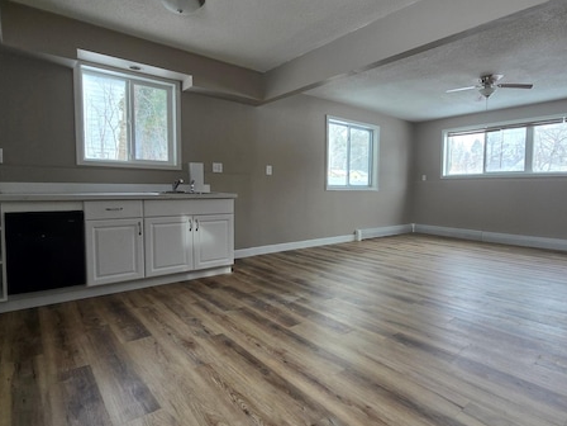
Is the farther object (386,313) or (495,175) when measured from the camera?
(495,175)

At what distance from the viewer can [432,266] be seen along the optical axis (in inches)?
155

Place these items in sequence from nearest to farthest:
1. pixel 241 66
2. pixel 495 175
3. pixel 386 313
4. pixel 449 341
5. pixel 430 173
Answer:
pixel 449 341
pixel 386 313
pixel 241 66
pixel 495 175
pixel 430 173

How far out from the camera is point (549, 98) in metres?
4.76

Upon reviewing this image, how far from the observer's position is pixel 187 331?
2.39 metres

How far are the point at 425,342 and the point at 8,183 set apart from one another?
146 inches

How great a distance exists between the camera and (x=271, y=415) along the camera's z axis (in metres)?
1.47

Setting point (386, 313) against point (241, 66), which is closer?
point (386, 313)

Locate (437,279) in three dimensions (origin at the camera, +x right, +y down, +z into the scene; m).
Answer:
(1.69, 0.72, 3.39)

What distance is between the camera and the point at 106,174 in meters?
3.72

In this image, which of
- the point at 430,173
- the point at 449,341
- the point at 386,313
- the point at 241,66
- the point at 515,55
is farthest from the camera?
the point at 430,173

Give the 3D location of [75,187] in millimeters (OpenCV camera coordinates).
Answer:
(-2007, -259, 3564)

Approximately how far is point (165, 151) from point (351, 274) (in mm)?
2614

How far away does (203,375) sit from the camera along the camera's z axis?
5.96 feet

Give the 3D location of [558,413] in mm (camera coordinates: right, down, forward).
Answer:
(1233, 897, 1322)

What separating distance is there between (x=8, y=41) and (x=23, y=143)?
2.77 ft

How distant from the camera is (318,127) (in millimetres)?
5480

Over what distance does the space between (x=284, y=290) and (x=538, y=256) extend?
396 centimetres

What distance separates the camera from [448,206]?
6.53m

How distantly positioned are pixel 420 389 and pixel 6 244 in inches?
122

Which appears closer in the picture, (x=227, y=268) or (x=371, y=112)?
(x=227, y=268)

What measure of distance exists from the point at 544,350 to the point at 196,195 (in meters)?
3.23

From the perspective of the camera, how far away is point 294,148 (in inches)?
206
